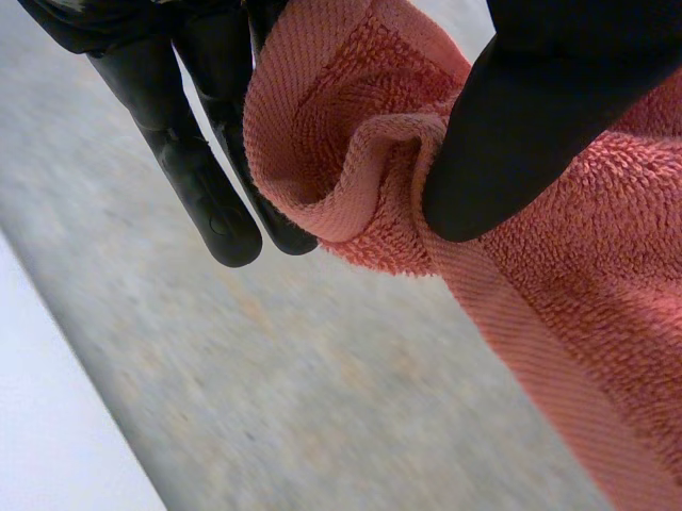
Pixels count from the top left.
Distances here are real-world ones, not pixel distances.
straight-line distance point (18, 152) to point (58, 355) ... 14.4 inches.
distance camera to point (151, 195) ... 24.1 inches.
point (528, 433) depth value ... 17.7 inches.
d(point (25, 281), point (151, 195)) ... 8.7 inches.
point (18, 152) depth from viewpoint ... 26.7 inches.
